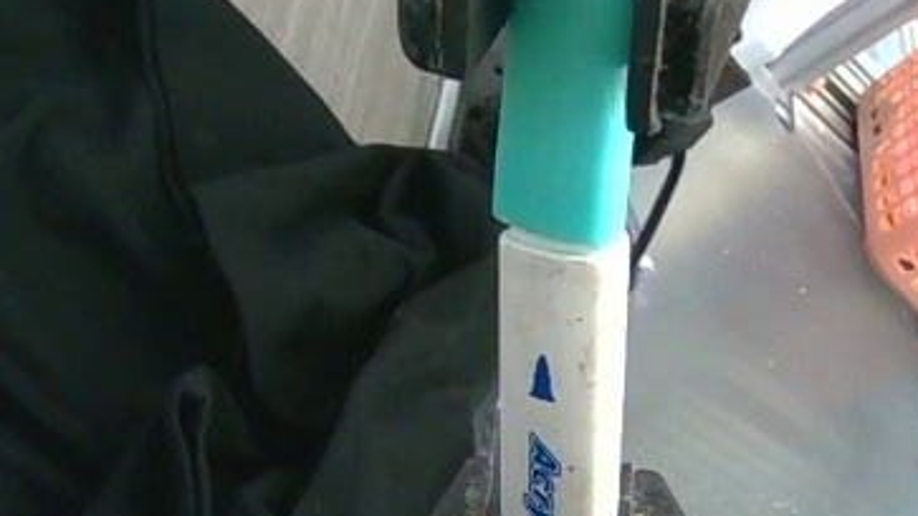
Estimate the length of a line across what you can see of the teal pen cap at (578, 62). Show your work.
Actual size: about 1.1 cm
Endpoints: (505, 57), (627, 66)
Apparent size = sqrt((627 - 505)^2 + (66 - 57)^2) = 122 px
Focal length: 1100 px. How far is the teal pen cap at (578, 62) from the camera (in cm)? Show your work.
Depth = focal length * actual size / apparent size = 1100 * 1.1 / 122 = 9.9 cm
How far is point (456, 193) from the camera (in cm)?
43.3
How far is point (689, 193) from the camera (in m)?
0.697
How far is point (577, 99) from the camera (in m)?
0.099
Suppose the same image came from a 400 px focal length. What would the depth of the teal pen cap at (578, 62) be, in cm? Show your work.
Depth = focal length * actual size / apparent size = 400 * 1.1 / 122 = 3.6 cm
